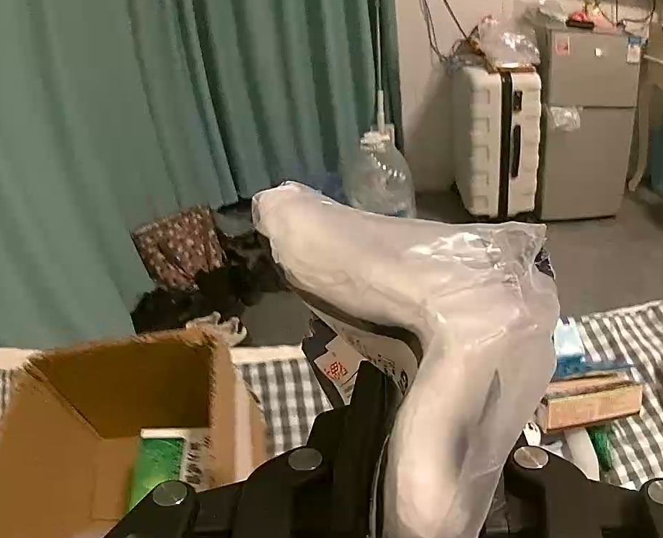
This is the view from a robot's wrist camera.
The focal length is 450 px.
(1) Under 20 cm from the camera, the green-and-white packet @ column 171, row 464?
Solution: no
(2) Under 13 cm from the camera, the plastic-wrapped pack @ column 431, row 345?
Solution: yes
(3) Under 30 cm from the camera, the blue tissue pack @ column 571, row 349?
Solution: no
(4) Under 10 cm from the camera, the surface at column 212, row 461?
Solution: no
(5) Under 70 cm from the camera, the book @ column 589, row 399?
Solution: yes
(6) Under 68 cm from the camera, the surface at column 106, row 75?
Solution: no
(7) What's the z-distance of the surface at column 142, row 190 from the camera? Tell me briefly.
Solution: Maybe 146.4 cm.
